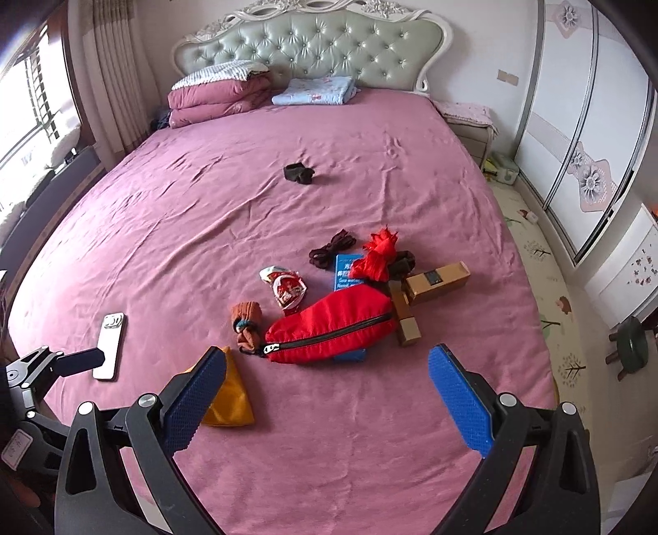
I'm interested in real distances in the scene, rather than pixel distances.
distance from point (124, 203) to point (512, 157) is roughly 2641 millimeters
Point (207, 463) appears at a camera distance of 260 millimeters.
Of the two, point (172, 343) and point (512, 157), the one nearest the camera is point (172, 343).
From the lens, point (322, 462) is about 268 millimeters away.
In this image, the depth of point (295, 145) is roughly 817 millimeters.
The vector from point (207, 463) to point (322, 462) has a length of 167 millimeters.
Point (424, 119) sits 1009 millimeters from the camera.
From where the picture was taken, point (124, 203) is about 712 millimeters away.
